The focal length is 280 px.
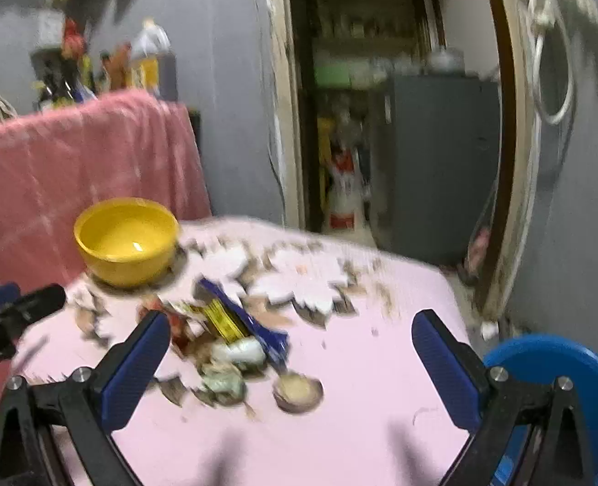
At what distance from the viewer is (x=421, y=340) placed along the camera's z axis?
0.101 m

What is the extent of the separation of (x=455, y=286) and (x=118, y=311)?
1.202 meters

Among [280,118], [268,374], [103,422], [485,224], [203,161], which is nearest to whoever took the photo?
[103,422]

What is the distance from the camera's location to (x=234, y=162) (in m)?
0.716

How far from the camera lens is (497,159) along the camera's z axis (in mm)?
941

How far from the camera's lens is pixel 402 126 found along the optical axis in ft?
3.099

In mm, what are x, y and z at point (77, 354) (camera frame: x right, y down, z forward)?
(-209, 109, 191)

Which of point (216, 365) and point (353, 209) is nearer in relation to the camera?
point (216, 365)

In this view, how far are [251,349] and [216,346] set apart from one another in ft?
0.094

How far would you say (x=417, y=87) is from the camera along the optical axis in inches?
34.38

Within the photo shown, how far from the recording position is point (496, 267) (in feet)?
2.588

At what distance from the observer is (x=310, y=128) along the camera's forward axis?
4.724ft

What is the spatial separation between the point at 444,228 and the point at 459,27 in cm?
115.0

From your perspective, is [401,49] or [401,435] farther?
[401,49]

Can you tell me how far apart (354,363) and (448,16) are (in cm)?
189.9

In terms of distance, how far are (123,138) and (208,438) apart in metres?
0.449

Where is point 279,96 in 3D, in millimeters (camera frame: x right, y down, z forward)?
(-46, -368, 640)

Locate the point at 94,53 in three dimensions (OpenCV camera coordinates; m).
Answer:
(-0.684, -0.635, 0.591)

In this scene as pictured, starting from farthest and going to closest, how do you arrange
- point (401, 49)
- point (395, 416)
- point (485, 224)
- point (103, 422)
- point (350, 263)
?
point (401, 49) > point (485, 224) > point (350, 263) > point (395, 416) > point (103, 422)

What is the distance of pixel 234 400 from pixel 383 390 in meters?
0.116

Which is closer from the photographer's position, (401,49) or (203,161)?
(203,161)

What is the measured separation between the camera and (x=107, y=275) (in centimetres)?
26.6

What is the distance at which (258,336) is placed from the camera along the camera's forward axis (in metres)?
0.219
